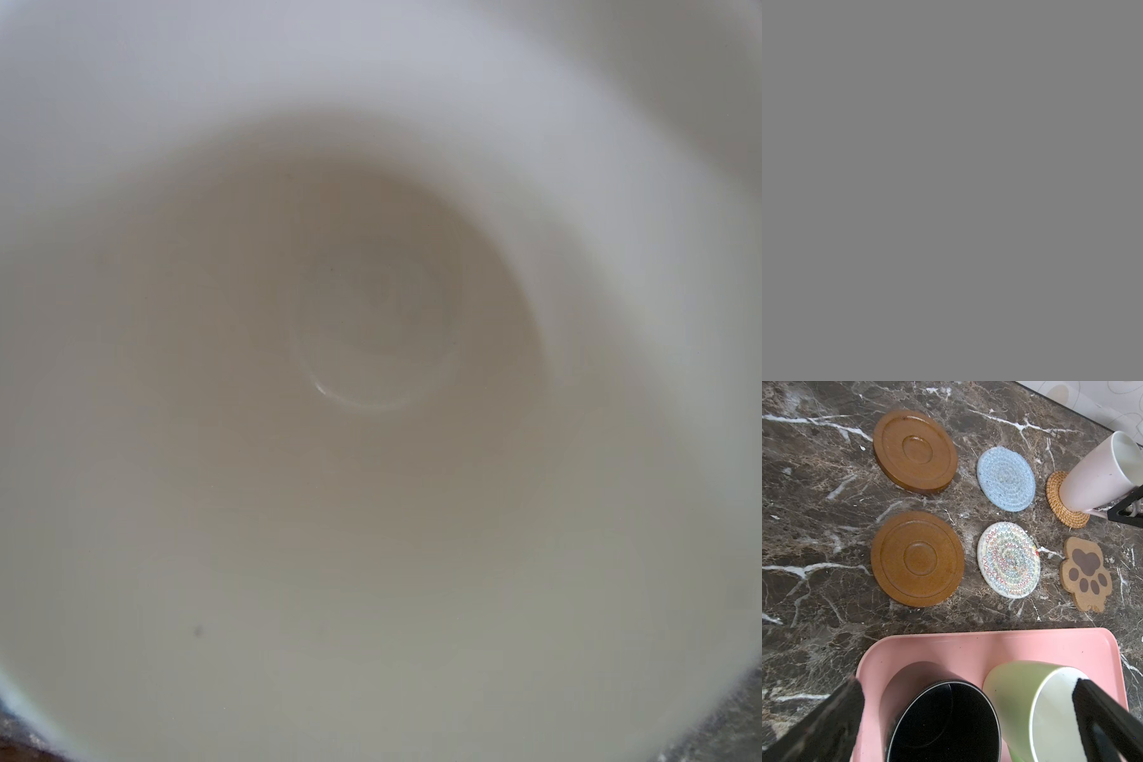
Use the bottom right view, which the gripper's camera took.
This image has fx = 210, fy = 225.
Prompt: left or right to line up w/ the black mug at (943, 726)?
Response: left

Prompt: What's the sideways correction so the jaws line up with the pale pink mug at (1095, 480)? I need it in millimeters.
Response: 183 millimeters to the right

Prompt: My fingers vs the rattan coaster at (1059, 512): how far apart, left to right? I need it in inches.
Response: 6.2 inches to the right

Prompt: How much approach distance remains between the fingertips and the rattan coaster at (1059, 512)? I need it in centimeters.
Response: 31.2 centimeters

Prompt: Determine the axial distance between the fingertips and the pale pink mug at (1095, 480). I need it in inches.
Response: 10.5 inches

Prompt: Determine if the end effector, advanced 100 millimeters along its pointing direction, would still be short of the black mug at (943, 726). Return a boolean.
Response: false

